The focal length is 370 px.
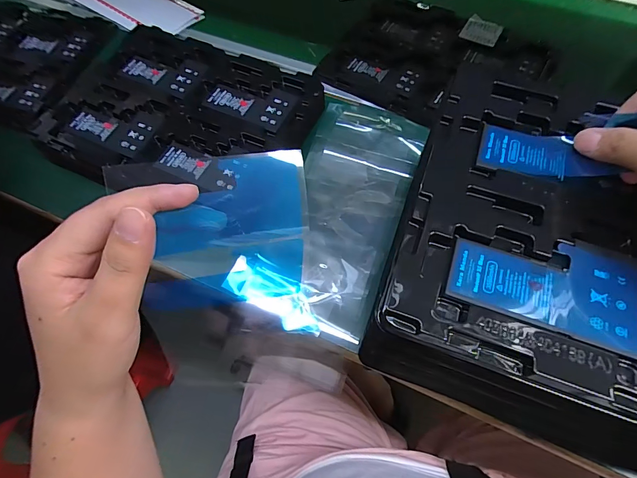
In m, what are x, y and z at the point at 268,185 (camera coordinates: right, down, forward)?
(-0.054, -0.058, 0.395)

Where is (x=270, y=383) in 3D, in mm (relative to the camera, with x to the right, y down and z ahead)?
(-71, 212, 538)

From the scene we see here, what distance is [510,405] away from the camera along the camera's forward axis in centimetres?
32.4

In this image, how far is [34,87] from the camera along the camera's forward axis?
48.3 cm

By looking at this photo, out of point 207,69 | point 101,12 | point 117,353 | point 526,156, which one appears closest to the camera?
point 117,353

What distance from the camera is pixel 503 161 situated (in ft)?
0.81

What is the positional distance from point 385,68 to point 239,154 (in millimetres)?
242

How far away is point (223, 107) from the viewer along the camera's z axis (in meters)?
0.43

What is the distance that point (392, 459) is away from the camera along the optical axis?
15.08 inches

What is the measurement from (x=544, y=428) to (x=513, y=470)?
220 millimetres

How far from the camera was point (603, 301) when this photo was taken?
20.3cm

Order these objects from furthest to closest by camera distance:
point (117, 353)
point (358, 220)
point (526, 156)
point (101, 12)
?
point (101, 12) → point (358, 220) → point (526, 156) → point (117, 353)

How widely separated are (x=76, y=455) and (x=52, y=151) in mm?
346

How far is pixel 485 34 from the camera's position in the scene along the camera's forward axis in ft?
1.69

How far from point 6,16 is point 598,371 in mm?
811

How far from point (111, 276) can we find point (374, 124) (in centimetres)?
36.8

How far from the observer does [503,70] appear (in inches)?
19.15

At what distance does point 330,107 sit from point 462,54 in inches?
8.32

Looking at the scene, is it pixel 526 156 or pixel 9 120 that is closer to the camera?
pixel 526 156

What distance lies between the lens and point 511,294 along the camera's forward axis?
0.21 meters

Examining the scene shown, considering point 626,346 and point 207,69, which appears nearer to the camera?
point 626,346

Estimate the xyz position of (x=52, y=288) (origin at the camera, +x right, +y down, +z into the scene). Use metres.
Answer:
(-0.122, 0.023, 0.168)

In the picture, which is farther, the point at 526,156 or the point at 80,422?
the point at 526,156
